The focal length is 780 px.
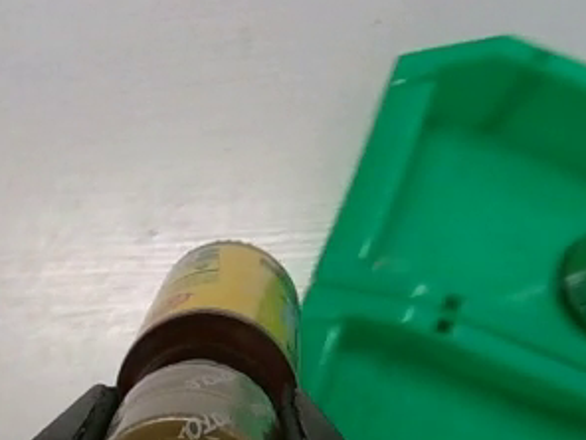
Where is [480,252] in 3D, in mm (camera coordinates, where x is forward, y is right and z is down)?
(402, 94, 17)

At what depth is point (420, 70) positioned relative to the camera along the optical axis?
378 millimetres

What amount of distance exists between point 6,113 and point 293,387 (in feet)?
1.045

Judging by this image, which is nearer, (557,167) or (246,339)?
(246,339)

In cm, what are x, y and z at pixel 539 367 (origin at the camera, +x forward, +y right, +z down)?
(31.3, 9.8, 5.9)

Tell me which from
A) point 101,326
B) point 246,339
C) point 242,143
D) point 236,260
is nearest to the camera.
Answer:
point 246,339

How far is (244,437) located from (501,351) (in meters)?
0.226

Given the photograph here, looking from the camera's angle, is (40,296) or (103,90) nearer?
(40,296)

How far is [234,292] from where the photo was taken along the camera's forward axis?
15.5cm

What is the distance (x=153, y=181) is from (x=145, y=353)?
0.270 metres

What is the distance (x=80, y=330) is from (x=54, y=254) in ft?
0.136

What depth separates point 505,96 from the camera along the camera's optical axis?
37.3 cm

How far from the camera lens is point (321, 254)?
0.366 m

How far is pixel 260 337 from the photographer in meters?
0.143

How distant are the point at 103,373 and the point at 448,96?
8.51 inches

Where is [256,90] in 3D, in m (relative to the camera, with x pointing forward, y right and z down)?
(0.418, -0.020, -0.067)

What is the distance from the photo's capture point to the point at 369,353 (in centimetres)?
38.0

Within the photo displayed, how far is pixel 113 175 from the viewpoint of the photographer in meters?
0.403

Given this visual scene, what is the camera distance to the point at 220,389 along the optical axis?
117mm

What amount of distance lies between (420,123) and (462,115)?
4.0 cm

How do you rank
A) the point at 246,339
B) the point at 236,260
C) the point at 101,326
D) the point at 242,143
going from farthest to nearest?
the point at 242,143, the point at 101,326, the point at 236,260, the point at 246,339

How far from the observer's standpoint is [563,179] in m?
0.413

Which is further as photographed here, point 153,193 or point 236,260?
point 153,193
